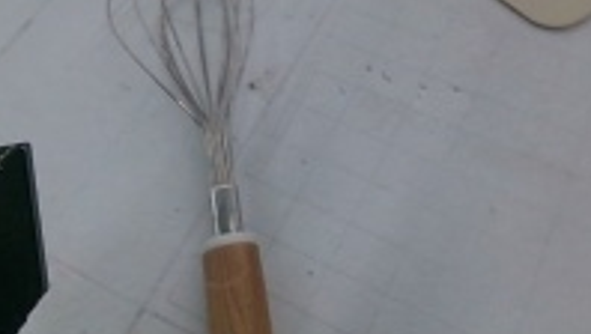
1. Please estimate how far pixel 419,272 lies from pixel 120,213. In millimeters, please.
around 120 mm
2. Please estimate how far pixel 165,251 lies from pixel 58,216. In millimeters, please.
around 48 mm
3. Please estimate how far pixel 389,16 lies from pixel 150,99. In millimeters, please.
around 118 mm
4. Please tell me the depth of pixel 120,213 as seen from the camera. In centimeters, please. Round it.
around 26 cm
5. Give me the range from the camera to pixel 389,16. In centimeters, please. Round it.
around 30 cm
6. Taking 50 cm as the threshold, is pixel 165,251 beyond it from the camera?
no
